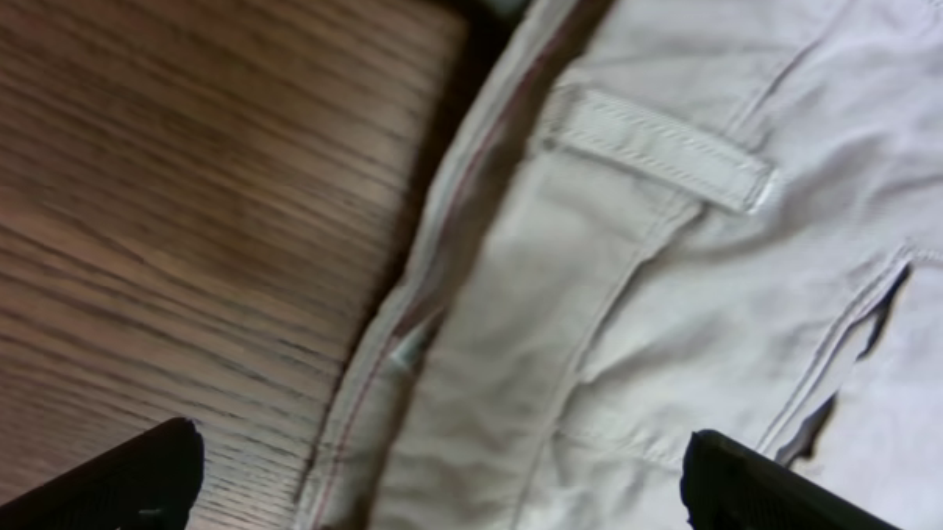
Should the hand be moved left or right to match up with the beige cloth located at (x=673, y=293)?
right

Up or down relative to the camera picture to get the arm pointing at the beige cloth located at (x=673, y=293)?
up

